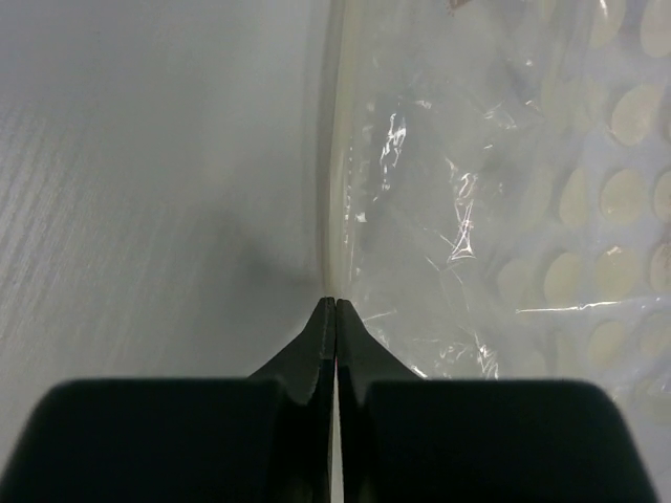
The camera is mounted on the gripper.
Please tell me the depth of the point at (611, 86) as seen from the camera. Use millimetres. 208 millimetres from the camera.
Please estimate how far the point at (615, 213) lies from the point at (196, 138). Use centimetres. Looks like 21.6 centimetres.
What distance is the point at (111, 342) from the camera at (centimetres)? Roughly 13.6 centimetres.
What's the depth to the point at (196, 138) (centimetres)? Estimated at 13.7 centimetres.
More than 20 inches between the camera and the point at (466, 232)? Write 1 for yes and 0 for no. 0
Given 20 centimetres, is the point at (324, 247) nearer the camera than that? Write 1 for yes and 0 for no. 1
